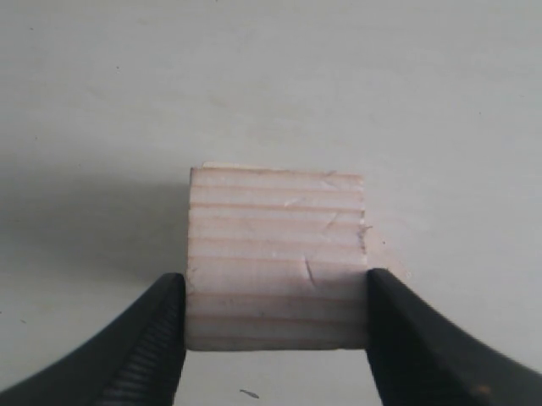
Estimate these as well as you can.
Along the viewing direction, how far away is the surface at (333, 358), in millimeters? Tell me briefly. The depth of the surface at (333, 358) is 294 millimeters.
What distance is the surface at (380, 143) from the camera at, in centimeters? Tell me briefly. Measured from the camera, the surface at (380, 143) is 31.9 centimeters away.
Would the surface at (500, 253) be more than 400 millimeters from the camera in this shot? no
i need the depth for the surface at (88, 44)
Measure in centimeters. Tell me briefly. The surface at (88, 44) sits 32.7 centimeters from the camera.
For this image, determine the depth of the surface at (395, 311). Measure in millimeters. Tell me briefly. Looking through the camera, the surface at (395, 311) is about 95 millimeters away.
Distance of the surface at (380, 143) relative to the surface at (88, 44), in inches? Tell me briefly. From the surface at (88, 44) to the surface at (380, 143) it is 9.4 inches.
